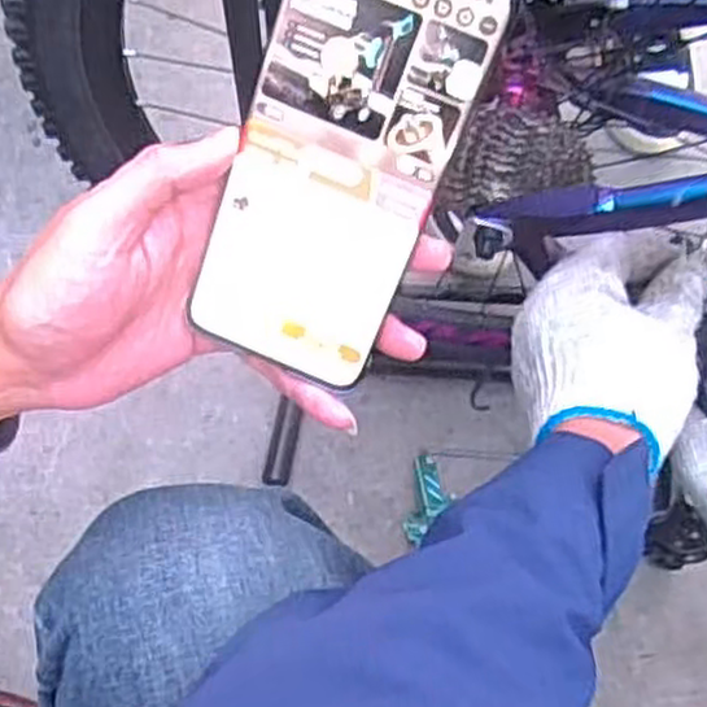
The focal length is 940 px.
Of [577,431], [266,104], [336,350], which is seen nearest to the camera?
[266,104]

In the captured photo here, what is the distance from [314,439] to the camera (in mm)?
883

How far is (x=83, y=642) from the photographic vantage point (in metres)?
0.341

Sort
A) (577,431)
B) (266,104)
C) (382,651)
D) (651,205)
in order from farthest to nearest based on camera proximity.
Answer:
(651,205) > (577,431) > (266,104) > (382,651)

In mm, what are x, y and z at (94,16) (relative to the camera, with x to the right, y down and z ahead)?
(-161, -210, 577)

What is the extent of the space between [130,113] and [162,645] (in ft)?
1.455

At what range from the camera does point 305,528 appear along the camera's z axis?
37.9cm

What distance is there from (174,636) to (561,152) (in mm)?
394

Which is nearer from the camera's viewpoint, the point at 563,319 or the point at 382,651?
the point at 382,651

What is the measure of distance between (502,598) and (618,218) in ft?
0.927

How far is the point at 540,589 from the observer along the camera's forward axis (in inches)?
13.40

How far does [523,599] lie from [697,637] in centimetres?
58.6

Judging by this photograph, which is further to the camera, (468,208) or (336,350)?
(468,208)

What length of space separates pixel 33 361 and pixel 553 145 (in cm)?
37.0

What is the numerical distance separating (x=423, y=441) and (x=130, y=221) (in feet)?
1.949

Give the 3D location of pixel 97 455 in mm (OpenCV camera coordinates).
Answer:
(-239, 96, 870)

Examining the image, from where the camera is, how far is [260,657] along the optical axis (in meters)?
0.300

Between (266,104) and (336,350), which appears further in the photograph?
(336,350)

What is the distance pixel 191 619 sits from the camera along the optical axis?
33.4cm

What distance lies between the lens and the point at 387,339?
36.2 centimetres

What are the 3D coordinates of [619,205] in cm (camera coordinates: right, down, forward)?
(15.3, -8.5, 54.2)

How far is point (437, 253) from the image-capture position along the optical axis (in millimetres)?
347

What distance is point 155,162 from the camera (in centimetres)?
32.6
